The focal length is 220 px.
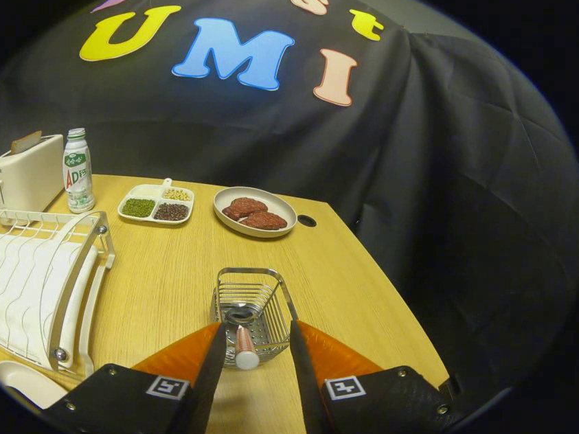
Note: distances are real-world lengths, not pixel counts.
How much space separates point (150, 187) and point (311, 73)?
0.656 m

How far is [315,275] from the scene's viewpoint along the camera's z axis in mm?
392

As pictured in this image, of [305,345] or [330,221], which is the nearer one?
[305,345]

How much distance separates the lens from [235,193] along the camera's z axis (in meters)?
0.552

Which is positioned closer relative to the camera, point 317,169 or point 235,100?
point 235,100

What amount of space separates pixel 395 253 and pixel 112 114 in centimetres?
116.6

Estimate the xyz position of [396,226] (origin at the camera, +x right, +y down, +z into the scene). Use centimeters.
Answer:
(43.5, 3.6, 84.1)

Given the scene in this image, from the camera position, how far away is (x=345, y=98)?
706 millimetres

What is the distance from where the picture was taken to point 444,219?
691 millimetres

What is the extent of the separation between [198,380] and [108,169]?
0.777 metres

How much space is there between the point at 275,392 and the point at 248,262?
242mm

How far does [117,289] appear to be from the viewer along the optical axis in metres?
0.220

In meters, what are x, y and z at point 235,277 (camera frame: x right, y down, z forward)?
(-0.082, 0.104, 0.324)

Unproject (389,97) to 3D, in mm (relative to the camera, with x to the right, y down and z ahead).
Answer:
(427, -574, 746)

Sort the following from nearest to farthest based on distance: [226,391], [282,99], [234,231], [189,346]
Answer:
[189,346] → [226,391] → [234,231] → [282,99]

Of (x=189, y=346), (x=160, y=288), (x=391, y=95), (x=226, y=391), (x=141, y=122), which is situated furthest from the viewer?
(x=391, y=95)

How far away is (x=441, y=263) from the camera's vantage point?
668 millimetres

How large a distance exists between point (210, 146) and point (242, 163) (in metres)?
0.125

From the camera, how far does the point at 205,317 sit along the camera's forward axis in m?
0.238

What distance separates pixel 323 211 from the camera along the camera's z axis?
0.704m

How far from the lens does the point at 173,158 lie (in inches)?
24.66

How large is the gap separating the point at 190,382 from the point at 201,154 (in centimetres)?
71.2

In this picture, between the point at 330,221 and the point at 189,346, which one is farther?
the point at 330,221
